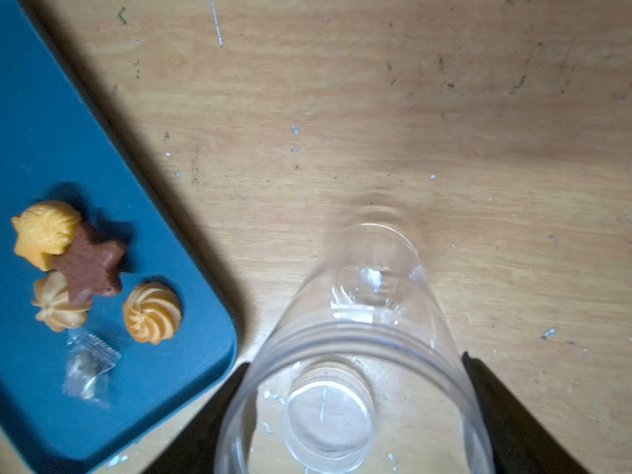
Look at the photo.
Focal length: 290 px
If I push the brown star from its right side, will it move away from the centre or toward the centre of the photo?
away from the centre
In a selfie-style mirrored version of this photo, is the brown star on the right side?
yes
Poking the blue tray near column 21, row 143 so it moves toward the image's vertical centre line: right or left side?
left
